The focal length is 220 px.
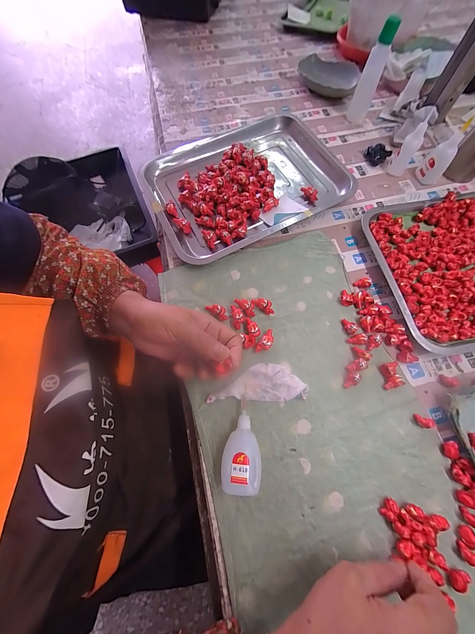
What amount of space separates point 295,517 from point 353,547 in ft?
0.222

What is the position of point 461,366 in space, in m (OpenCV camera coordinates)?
(0.317, 0.070, 0.318)

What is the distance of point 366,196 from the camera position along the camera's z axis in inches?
16.67

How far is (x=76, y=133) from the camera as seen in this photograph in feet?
5.449

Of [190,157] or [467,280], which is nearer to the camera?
[467,280]

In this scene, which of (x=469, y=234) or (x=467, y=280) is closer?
(x=467, y=280)

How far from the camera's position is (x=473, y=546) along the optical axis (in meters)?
0.242

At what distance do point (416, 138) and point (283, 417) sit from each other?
1.656 feet

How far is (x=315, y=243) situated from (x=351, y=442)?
306 millimetres

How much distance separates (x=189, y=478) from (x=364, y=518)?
23.1 cm

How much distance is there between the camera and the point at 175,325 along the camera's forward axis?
24.4 cm

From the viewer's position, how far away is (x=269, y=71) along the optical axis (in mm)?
592

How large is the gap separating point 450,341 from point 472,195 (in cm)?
28.7

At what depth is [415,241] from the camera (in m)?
0.376

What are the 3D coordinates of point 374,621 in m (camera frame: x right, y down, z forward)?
(0.107, 0.237, 0.175)

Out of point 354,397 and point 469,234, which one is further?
point 469,234

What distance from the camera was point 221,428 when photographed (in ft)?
0.963

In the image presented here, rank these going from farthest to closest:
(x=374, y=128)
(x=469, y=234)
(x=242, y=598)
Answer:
(x=374, y=128) > (x=469, y=234) > (x=242, y=598)

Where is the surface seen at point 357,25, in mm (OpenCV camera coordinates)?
(292, -712, 549)

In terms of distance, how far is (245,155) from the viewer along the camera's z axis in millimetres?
441

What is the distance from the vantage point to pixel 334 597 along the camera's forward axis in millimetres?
194

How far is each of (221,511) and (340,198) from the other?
0.500 m

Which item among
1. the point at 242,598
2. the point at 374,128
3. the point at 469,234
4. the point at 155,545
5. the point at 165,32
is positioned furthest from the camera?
the point at 165,32
